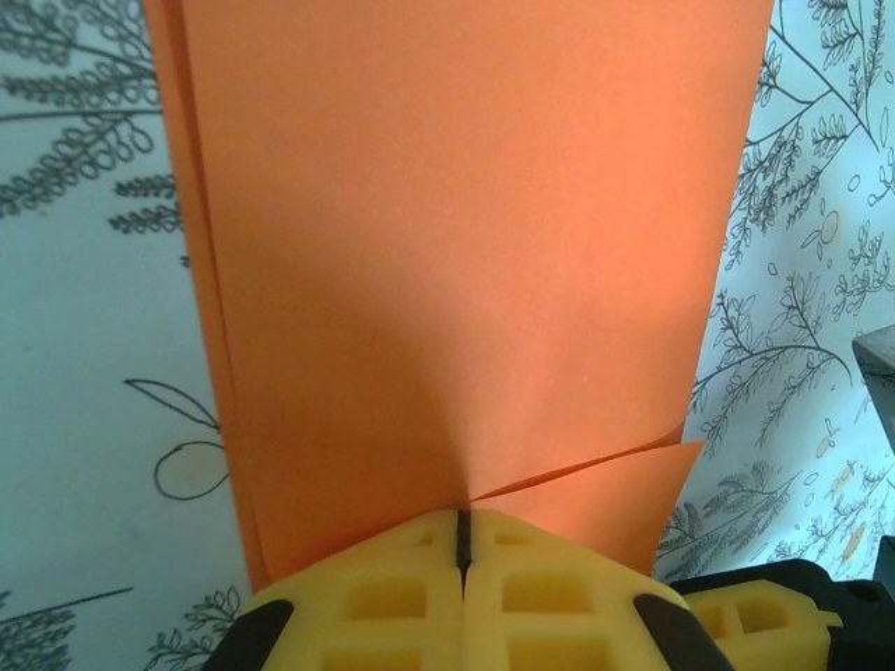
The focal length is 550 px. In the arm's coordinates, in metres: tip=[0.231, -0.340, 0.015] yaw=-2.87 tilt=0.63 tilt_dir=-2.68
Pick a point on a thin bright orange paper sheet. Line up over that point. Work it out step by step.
Thin bright orange paper sheet: at (455, 206)
Where the gripper would land: (456, 530)
Error right in the picture: about 0.000 m
Error up in the picture: about 0.056 m
Picture right, in the arm's axes = (cos(yaw), sin(yaw)) = (cos(-2.87), sin(-2.87)) = (-0.963, -0.268)
Picture up, in the arm's axes = (-sin(yaw), cos(yaw)) = (0.268, -0.963)
Move = error right * picture right + error up * picture up = 0.000 * (-0.963, -0.268) + 0.056 * (0.268, -0.963) = (0.015, -0.054) m
Goal = tip + move = (0.231, -0.340) + (0.015, -0.054) = (0.246, -0.394) m
Distance to move = sqrt(0.015^2 + (-0.054)^2) = 0.056 m
Lined up already (within 0.02 m)? 0.056 >= 0.02, so no
